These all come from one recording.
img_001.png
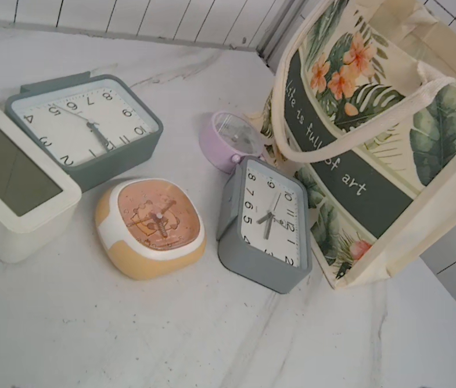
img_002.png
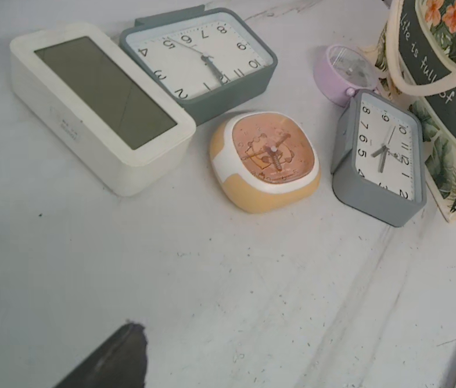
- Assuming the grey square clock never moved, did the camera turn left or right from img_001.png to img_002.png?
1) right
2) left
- 2
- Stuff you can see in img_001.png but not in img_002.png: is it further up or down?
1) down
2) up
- 2
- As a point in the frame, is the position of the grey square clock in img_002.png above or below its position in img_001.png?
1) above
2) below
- 1
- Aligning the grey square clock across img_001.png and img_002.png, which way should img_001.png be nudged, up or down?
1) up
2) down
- 1
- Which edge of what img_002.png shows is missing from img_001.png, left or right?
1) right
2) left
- 2
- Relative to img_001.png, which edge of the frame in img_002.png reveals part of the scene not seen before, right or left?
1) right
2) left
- 2
